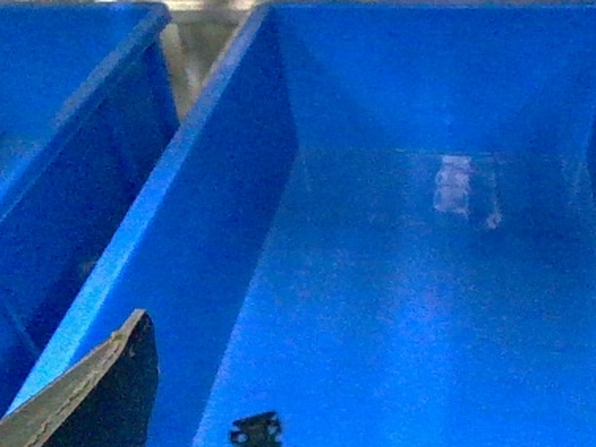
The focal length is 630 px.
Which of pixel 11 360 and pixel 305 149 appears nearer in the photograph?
pixel 11 360

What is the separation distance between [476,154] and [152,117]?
35.0 cm

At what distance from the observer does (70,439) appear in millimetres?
80

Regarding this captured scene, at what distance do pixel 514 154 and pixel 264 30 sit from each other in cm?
30.2

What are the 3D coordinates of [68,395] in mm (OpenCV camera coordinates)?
(-29, 22, 83)

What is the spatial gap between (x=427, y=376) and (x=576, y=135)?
0.338 metres

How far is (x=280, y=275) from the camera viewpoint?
588mm

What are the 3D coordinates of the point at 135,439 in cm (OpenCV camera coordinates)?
(-2.4, 3.2, 9.7)

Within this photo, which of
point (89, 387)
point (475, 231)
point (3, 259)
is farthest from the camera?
point (475, 231)

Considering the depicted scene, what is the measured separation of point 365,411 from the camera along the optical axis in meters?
0.469

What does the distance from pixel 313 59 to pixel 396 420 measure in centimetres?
38.6

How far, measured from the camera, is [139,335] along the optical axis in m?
0.098

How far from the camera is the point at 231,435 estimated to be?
0.466m

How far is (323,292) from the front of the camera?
56.7 cm

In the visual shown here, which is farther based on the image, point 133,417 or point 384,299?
point 384,299

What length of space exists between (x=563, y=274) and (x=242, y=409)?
301mm

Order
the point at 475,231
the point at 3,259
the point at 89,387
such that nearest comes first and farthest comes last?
the point at 89,387 → the point at 3,259 → the point at 475,231

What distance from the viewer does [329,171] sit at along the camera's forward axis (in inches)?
27.69

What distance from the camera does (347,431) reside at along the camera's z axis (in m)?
0.458

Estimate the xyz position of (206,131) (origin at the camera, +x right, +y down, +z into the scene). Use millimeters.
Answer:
(-68, -69, 482)

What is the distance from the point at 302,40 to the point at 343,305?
0.288 m

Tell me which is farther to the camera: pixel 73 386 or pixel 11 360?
pixel 11 360

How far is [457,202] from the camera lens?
63.7 cm
